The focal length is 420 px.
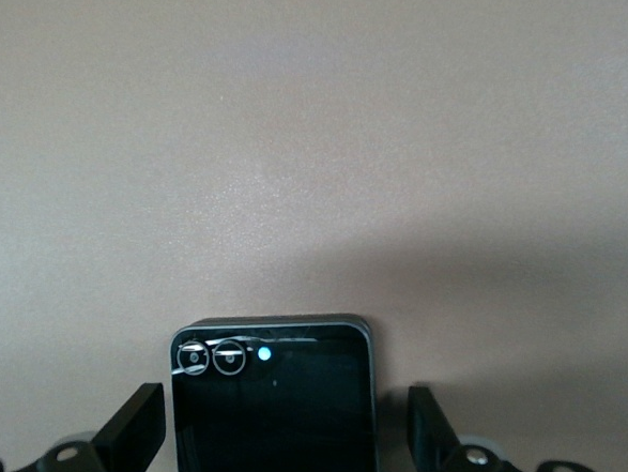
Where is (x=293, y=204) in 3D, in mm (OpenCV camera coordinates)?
(-8, -12, 156)

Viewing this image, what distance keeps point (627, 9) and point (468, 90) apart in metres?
0.06

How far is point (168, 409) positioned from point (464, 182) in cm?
14.3

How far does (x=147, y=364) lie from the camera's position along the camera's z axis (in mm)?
165

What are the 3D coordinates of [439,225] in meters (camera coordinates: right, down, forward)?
(0.045, -0.004, 0.147)

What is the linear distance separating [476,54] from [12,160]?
19.0cm

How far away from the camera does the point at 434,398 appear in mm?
147

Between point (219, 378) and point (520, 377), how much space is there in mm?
105

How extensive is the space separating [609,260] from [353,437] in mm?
105

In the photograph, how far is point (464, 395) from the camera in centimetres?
14.5

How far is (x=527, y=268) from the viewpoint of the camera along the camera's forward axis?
14.2 centimetres

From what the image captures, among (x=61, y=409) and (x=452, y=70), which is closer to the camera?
(x=452, y=70)

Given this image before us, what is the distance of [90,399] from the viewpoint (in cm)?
17.0

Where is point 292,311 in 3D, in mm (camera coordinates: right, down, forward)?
(-8, 29, 156)

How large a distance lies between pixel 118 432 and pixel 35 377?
85mm

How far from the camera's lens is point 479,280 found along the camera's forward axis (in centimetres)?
14.5

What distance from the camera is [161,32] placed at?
0.17 m

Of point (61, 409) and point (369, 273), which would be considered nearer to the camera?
point (369, 273)

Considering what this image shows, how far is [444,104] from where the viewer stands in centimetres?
14.7

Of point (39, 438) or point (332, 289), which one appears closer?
point (332, 289)

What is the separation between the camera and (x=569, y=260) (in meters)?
0.14
